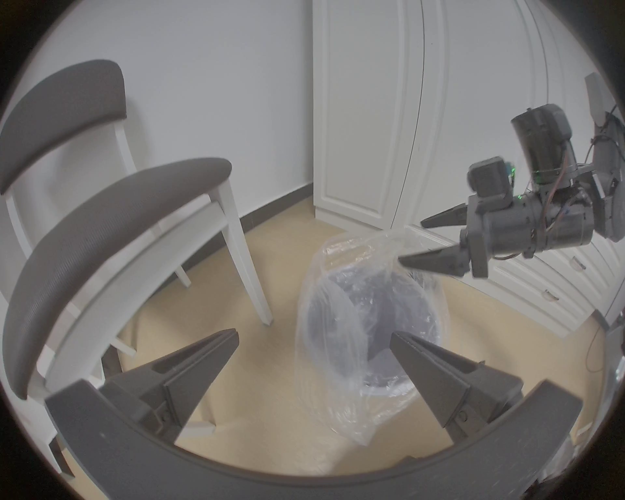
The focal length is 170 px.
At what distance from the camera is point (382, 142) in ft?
1.59

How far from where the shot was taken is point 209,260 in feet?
2.14

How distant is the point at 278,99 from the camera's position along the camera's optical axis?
0.64m

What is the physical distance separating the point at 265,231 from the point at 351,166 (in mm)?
488

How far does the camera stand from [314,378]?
0.36 metres

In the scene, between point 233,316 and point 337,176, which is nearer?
point 233,316

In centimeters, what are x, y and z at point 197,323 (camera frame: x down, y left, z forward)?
(23.1, 36.4, 44.7)

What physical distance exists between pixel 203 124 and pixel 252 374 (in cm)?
81.6

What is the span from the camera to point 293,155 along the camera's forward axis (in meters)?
0.91

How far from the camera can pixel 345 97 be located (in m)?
0.45

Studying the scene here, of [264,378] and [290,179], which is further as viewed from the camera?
[290,179]

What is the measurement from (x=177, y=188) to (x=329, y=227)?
0.73 metres

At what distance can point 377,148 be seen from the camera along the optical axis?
50.6 cm

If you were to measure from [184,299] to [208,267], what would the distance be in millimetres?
165

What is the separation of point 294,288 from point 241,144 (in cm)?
64.5

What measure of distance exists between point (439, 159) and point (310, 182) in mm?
808

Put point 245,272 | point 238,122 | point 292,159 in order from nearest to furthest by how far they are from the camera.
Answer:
point 245,272 → point 238,122 → point 292,159

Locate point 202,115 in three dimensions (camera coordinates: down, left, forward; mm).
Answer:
(-483, 392, 432)

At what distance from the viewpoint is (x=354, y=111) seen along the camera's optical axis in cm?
46.9

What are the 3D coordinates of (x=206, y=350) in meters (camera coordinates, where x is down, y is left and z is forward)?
(0.047, 0.049, 0.064)

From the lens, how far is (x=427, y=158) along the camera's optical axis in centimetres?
42.7

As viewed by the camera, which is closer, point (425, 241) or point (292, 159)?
point (425, 241)

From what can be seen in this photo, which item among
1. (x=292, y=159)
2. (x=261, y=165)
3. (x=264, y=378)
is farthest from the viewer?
(x=292, y=159)
